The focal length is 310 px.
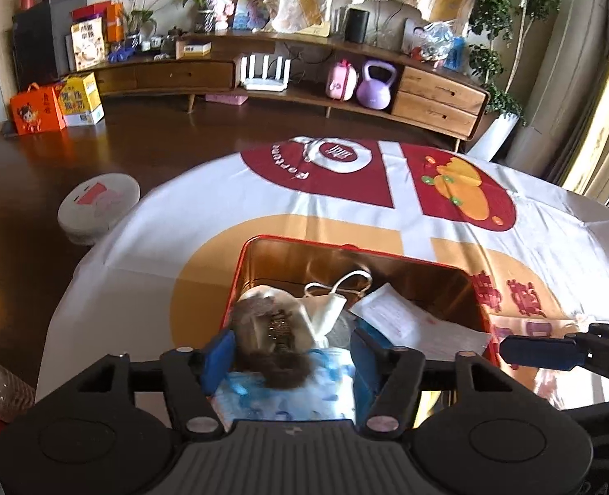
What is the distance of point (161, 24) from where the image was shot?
4.556 feet

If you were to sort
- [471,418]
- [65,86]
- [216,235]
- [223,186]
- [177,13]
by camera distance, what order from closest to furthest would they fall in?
[471,418]
[216,235]
[223,186]
[65,86]
[177,13]

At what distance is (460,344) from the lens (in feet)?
0.62

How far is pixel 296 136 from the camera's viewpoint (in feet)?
4.93

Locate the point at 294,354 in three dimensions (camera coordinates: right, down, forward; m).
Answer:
(-0.006, 0.060, 0.166)

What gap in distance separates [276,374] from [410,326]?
10.8cm

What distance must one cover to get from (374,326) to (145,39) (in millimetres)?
2074

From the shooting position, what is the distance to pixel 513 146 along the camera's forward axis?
1603 millimetres

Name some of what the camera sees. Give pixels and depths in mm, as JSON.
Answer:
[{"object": "blue-patterned cloth", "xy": [296, 398], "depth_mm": 145}, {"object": "white face mask", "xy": [329, 305], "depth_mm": 204}, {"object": "open red tin", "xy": [337, 250], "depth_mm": 231}, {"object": "long wooden cabinet", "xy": [440, 98], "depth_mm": 1406}, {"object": "round robot vacuum", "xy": [99, 201], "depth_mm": 745}, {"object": "patterned tablecloth", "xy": [337, 193], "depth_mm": 378}]

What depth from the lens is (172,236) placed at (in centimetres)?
29.2

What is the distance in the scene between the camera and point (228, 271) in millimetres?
273

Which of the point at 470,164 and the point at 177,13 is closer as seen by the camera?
the point at 470,164

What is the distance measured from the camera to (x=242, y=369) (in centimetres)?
15.4

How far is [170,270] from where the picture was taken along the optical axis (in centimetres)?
26.4

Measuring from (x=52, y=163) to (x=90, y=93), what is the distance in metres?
0.48

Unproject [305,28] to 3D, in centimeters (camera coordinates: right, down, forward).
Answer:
(1.8, -121.4, 138.9)

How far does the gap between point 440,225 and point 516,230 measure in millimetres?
164

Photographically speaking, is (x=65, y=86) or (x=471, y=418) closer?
(x=471, y=418)
